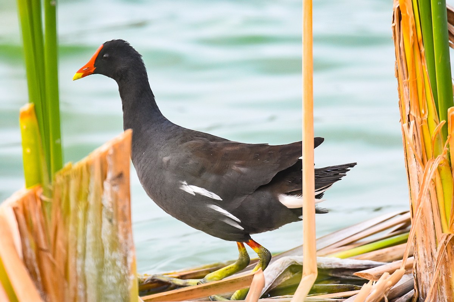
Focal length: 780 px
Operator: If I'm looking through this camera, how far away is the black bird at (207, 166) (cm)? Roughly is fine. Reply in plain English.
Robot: The black bird at (207, 166) has a depth from the camera of 79 cm.
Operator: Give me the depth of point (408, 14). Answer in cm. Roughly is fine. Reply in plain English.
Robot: Measured from the camera, point (408, 14) is 66 cm away.
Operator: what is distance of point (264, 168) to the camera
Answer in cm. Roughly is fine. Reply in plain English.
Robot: Seen from the camera, point (264, 168) lies at a depth of 78 cm.
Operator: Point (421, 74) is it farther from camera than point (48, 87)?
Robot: yep
